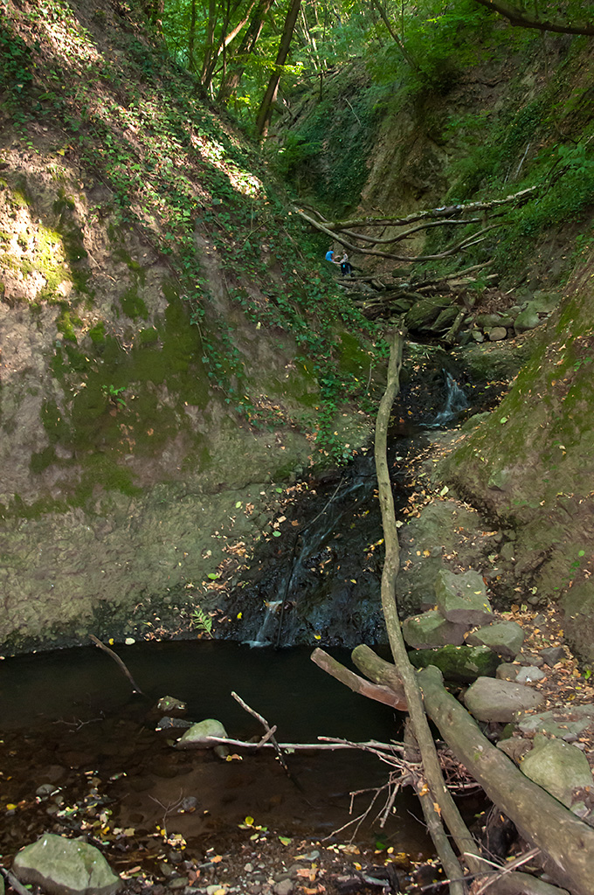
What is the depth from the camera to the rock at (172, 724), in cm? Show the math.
Edge pixels: (157, 724), (193, 722)
Actual span across the view ≈ 32.6 cm
Apparent span = sqrt((193 - 157)^2 + (724 - 722)^2) = 36 px
Focal length ≈ 580 px
Depth = focal length * actual span / apparent span = 580 * 32.6 / 36 = 525.2 cm
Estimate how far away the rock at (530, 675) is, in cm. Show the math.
Edge pixels: (515, 677), (546, 676)
Actual span across the view ≈ 25.6 cm
Apparent span = sqrt((546 - 515)^2 + (677 - 676)^2) = 31 px
Depth = focal length * actual span / apparent span = 580 * 25.6 / 31 = 479.0 cm
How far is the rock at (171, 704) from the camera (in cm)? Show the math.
Edge pixels: (158, 699), (186, 710)
Actual span across the view ≈ 28.1 cm
Apparent span = sqrt((186 - 158)^2 + (710 - 699)^2) = 30 px
Depth = focal length * actual span / apparent span = 580 * 28.1 / 30 = 543.3 cm
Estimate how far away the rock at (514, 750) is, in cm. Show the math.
Edge pixels: (496, 742), (520, 763)
Actual span across the view ≈ 21.9 cm
Apparent span = sqrt((520 - 496)^2 + (763 - 742)^2) = 32 px
Depth = focal length * actual span / apparent span = 580 * 21.9 / 32 = 396.9 cm
